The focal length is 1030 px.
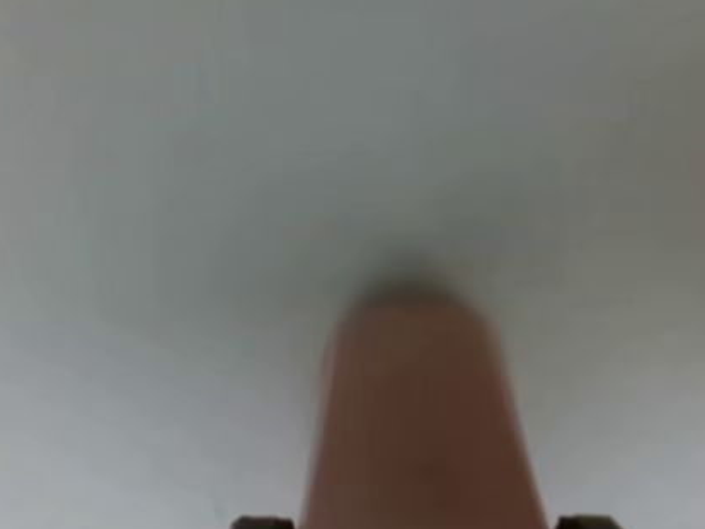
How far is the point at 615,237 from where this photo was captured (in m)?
0.15

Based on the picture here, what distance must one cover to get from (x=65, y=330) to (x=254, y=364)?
0.092 ft

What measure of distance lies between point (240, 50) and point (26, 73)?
0.03 meters

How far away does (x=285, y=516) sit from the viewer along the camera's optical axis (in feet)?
0.54

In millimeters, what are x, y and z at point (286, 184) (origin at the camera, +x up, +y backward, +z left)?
(12, -152, 10)

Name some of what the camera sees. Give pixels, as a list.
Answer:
- small pink bottle (421, 517)

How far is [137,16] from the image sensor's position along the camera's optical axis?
5.73 inches

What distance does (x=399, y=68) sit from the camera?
149mm

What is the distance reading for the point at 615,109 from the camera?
15.1 cm

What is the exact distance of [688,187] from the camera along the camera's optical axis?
15.4 centimetres

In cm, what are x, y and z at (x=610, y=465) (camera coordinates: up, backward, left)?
(-3.2, -16.4, -4.1)

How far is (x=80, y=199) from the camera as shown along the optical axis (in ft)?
0.50

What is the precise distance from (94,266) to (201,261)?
0.01 m

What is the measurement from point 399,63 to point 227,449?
0.06m

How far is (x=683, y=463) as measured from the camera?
0.16m
